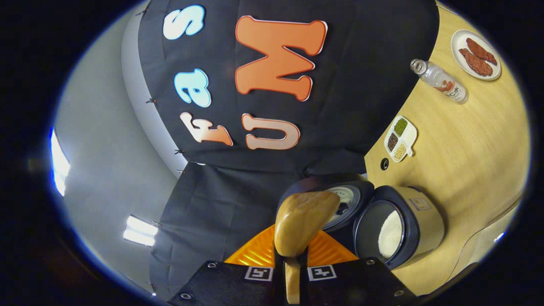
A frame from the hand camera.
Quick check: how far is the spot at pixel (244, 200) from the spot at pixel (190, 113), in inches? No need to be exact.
Around 28 inches, point to point.
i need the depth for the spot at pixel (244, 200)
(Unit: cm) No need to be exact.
Somewhere near 105 centimeters.
